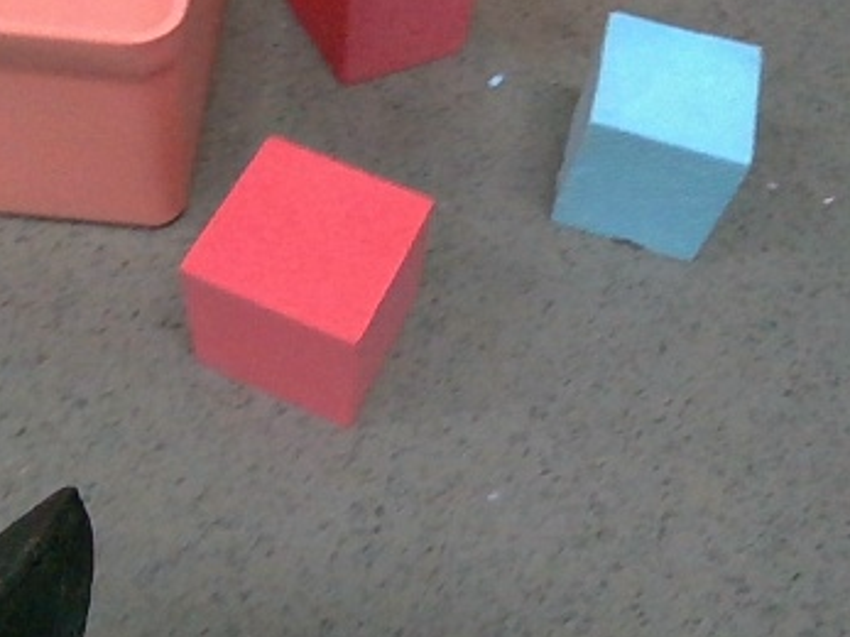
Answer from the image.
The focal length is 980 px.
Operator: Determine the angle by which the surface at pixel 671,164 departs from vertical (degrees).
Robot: Roughly 0 degrees.
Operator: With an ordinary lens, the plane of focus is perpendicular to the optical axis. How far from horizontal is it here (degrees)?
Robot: Roughly 34 degrees.
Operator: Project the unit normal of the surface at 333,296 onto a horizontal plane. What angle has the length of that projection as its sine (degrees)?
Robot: Roughly 2 degrees.
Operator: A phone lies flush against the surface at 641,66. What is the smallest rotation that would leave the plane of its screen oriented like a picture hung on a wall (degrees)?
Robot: Roughly 88 degrees.
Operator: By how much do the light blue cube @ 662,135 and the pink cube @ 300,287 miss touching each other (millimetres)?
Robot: Roughly 70 millimeters.
